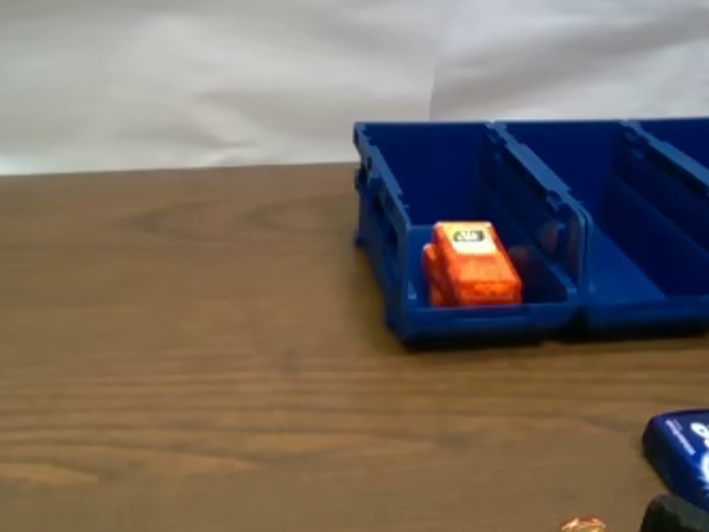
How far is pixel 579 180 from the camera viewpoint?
0.53 meters

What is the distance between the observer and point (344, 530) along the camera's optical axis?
29.1 centimetres

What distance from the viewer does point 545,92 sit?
0.63 meters

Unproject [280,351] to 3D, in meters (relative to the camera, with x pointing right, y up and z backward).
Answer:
(-0.043, -0.049, -0.392)

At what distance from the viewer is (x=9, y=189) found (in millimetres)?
549

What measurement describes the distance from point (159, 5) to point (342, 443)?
1.228ft

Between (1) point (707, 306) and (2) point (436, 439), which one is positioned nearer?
(2) point (436, 439)

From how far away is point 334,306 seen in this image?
435mm

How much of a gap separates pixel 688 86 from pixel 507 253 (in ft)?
1.10

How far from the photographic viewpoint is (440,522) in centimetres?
30.0

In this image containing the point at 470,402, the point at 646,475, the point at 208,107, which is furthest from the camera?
the point at 208,107

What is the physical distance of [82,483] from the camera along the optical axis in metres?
0.30

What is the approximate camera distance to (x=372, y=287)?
1.493ft

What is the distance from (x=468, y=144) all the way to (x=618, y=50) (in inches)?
8.65

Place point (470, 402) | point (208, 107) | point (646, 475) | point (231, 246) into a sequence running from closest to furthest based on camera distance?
1. point (646, 475)
2. point (470, 402)
3. point (231, 246)
4. point (208, 107)

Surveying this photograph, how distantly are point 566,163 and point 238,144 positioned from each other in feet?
0.88

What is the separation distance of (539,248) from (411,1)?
25.9 centimetres

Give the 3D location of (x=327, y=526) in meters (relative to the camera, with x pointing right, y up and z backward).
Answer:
(-0.012, -0.111, -0.293)

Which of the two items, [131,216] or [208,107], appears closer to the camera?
[131,216]

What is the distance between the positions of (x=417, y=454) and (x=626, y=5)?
45.6 centimetres

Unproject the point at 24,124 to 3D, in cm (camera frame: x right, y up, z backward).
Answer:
(-27.4, 11.7, -55.2)

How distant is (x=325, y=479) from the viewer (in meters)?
0.32

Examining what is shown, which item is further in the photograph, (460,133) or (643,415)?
(460,133)
